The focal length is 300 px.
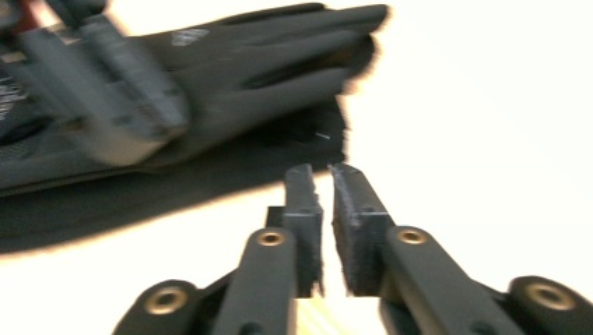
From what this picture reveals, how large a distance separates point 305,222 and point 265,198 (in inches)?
2.69

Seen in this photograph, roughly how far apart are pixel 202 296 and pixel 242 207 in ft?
0.279

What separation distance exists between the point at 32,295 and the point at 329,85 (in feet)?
0.547

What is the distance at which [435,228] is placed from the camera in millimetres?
138

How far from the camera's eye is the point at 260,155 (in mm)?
152

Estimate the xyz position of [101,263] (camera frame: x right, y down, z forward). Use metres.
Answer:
(-0.083, 0.041, 0.129)

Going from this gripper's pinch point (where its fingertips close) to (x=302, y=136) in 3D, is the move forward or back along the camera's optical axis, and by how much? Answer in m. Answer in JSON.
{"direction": "forward", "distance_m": 0.061}

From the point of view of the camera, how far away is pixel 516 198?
0.478ft

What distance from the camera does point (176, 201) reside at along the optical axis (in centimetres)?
14.2

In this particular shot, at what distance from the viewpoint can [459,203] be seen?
0.475 feet

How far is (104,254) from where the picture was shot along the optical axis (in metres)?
0.131

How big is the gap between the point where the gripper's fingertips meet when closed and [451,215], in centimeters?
7.2

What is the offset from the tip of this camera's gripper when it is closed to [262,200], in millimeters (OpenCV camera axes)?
(-24, 6, 26)

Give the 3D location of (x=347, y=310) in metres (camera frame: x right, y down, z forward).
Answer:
(0.019, 0.053, 0.112)

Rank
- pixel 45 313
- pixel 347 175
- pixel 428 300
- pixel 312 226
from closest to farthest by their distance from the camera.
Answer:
pixel 428 300, pixel 312 226, pixel 347 175, pixel 45 313

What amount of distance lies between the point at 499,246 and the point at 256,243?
0.123 metres

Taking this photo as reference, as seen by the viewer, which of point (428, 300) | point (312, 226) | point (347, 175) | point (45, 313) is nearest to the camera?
point (428, 300)

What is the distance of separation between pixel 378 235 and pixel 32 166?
5.93 inches

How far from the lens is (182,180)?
145 millimetres

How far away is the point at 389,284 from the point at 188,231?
0.098 m

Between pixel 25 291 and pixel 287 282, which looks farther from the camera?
pixel 25 291

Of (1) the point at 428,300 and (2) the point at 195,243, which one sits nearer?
(1) the point at 428,300

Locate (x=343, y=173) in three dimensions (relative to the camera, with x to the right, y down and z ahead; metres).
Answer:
(0.015, 0.002, 0.095)

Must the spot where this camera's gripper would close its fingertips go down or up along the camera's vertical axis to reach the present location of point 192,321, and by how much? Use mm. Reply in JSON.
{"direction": "down", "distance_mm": 17}

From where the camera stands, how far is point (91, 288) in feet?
0.407

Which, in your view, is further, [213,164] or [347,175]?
[213,164]

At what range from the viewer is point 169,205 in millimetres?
141
